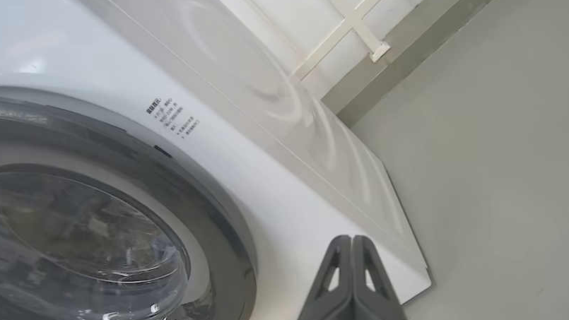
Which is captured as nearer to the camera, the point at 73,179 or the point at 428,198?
the point at 73,179

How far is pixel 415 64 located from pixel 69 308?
3.223 feet

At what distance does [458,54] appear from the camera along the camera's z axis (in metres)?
0.88

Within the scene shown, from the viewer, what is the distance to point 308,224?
440 millimetres

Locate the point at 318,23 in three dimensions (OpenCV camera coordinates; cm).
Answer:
(10.7, -41.3, 107.9)

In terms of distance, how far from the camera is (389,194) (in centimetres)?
65.7

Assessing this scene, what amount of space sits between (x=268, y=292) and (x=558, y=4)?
837mm

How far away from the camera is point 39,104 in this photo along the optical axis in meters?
0.35

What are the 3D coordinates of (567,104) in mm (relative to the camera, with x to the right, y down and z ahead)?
(474, -97, 517)

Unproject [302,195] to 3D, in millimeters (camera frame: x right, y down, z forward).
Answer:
(22, 43, 417)

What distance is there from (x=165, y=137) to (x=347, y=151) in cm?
33.7

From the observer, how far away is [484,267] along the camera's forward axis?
464 millimetres

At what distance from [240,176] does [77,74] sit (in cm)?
18.2

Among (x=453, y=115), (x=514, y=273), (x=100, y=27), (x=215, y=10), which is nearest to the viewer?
(x=100, y=27)

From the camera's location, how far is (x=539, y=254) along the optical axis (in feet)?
1.33

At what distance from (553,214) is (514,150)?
15.6cm

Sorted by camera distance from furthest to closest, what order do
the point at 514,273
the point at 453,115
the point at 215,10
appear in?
the point at 453,115 > the point at 215,10 > the point at 514,273

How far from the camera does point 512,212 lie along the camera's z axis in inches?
18.87

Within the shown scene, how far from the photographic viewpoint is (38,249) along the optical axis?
1.669 feet

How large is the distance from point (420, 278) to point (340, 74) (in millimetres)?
825

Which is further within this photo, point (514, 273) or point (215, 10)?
point (215, 10)

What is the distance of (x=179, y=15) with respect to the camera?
47.0 cm
